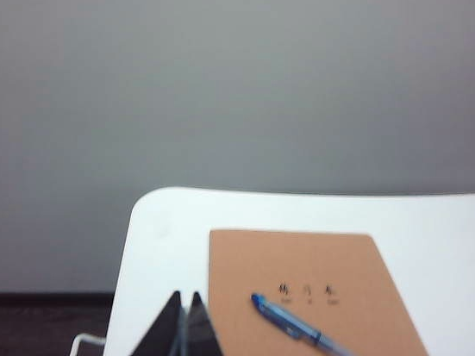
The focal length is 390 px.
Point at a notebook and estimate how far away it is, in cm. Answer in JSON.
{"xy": [331, 278], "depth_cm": 38.3}
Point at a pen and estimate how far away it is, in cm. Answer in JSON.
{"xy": [287, 321], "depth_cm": 33.1}
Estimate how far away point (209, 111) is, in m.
0.815
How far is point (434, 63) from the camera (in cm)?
77.2
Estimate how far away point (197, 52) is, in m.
0.746
